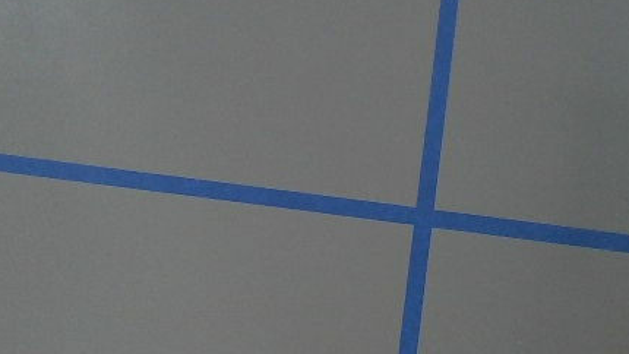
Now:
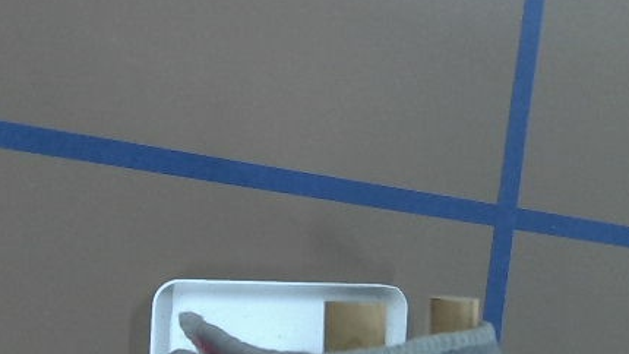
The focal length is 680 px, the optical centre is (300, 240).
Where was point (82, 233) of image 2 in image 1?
out of view
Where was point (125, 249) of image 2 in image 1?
out of view
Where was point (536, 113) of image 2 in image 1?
out of view
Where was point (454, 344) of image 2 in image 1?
out of view
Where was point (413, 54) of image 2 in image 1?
out of view
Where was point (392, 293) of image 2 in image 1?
out of view
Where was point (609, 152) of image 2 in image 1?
out of view
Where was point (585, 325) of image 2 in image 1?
out of view
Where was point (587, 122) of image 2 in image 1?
out of view
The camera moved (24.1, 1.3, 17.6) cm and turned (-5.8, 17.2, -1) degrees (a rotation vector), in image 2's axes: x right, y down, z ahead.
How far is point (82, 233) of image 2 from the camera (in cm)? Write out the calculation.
In image 1: out of view, so can't triangulate
Depth ≈ 25.8 cm
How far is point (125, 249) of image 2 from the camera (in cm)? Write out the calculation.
In image 1: out of view, so can't triangulate
Depth ≈ 26.3 cm
